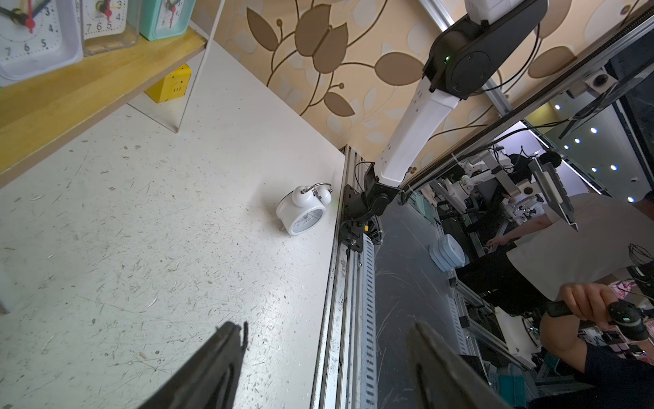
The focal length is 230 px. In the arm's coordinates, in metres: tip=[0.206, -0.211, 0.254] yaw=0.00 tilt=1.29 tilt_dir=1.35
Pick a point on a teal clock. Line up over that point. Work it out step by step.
Teal clock: at (164, 14)
Going straight down, the gripper lands at: (184, 392)
Error right in the image ≈ -0.164 m
Error up in the image ≈ 0.257 m
Image right, in the arm's axes = (cos(yaw), sin(yaw)) = (cos(0.00), sin(0.00)) = (1.000, 0.000)
Image up, in the arm's axes = (-sin(yaw), cos(yaw)) = (0.000, 1.000)
Move = error right × image right + error up × image up = -0.164 × (1.000, 0.000) + 0.257 × (0.000, 1.000) = (-0.164, 0.257) m
Target = tip + move = (0.206, -0.211) + (-0.164, 0.257) = (0.042, 0.046) m
Length of the move = √((-0.164)² + 0.257²) = 0.305 m
Lined up before moving (within 0.02 m)? 0.305 ≥ 0.02, so no
